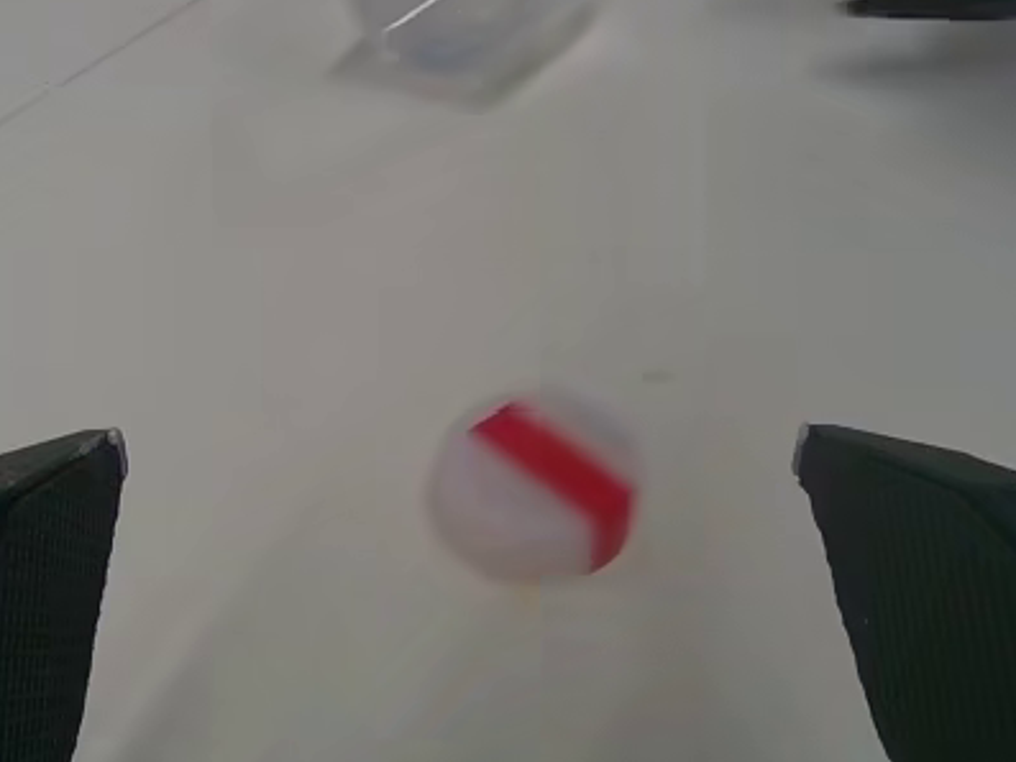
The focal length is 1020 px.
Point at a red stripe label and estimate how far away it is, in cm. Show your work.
Position in the image: (533, 446)
Edges: (508, 408), (624, 541)
Apparent size = sqrt((624 - 508)^2 + (541 - 408)^2) = 176 px
Real size: about 3.4 cm
Distance from the camera = focal length * real size / apparent size = 1020 * 3.4 / 176 = 19.7 cm
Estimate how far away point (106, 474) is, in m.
0.100
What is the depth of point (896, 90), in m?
0.297
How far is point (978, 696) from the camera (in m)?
0.074
